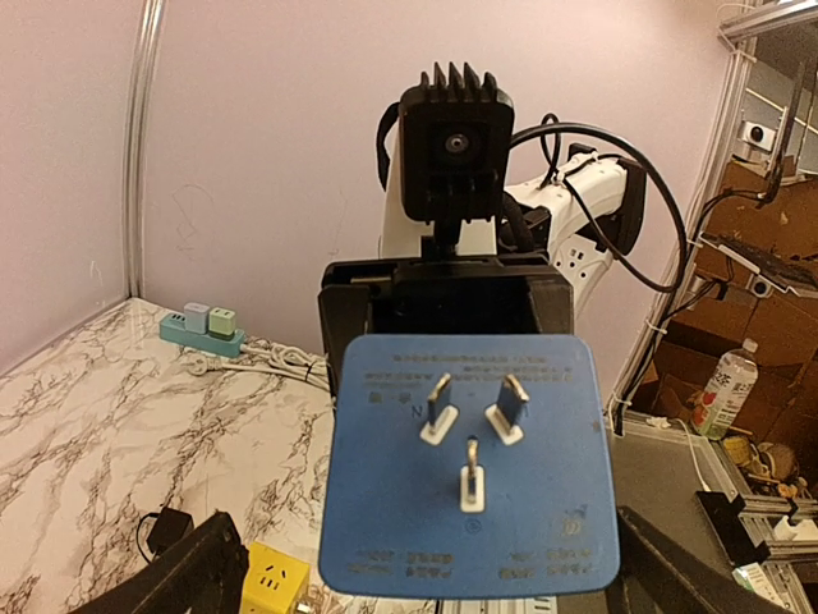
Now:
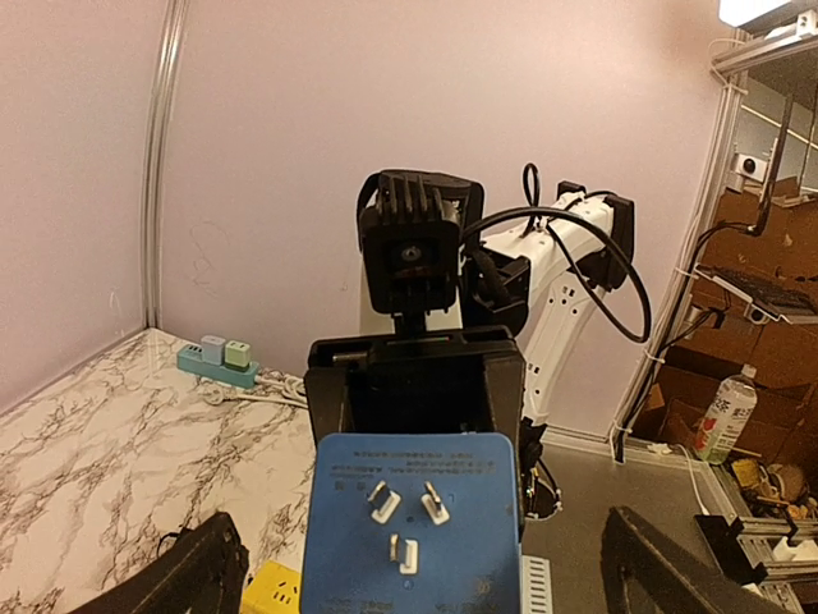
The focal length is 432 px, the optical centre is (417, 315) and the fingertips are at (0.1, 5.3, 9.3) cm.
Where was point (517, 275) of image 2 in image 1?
[537, 223]
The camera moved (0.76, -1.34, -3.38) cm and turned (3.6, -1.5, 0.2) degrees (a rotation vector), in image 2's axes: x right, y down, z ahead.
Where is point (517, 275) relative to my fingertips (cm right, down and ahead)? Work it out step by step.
Match in image 1: (537, 223)
Lens distortion: too large to triangulate
Estimated depth ≈ 32.5 cm
Right of the camera = (x - centre x) × depth / focal length = (517 - 417) × 32.5 / 432 = 7.5 cm
Down from the camera = (y - centre y) × depth / focal length = (275 - 315) × 32.5 / 432 = -3.0 cm
Offset = (right, down, depth) - fingertips = (7.5, -3.0, 32.5) - (0.1, 5.3, 9.3) = (7.4, -8.3, 23.2) cm
Is that point where the fingertips would close? no
